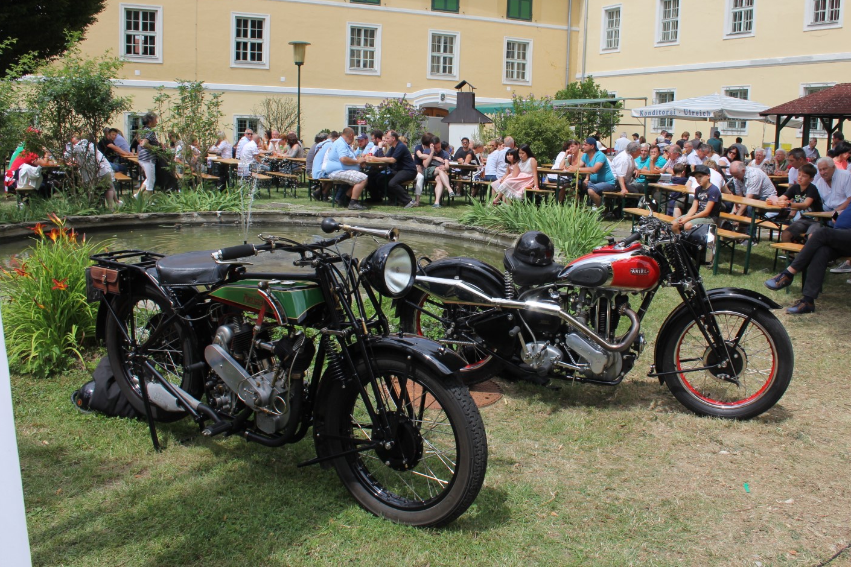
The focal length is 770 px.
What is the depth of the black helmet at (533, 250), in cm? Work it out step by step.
Endpoints: (513, 248), (554, 248)
True size ≈ 24.3 cm
Apparent size = 554 - 513 = 41 px
Distance = focal length * true size / apparent size = 770 * 24.3 / 41 = 456.4 cm
